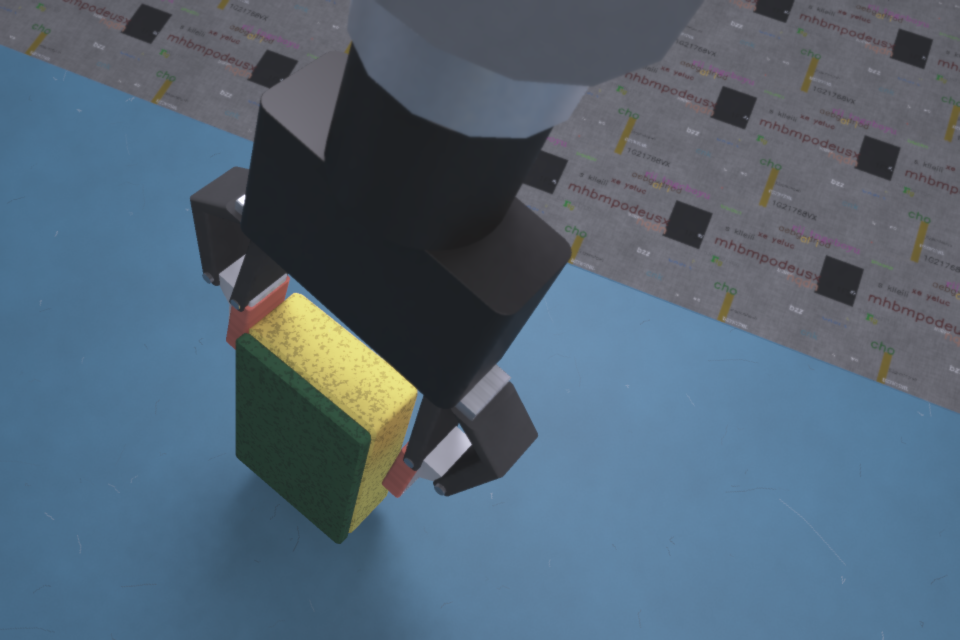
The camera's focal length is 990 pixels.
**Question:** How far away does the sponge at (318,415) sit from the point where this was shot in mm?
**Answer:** About 374 millimetres.

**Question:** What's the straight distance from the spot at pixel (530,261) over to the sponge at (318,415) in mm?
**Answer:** About 136 millimetres, straight-line.

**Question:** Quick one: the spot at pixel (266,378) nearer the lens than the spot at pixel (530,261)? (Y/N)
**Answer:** N

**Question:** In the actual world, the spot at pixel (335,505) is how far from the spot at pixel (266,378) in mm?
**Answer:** Roughly 70 millimetres in a straight line.

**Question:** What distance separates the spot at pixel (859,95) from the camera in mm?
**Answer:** 1657 millimetres.

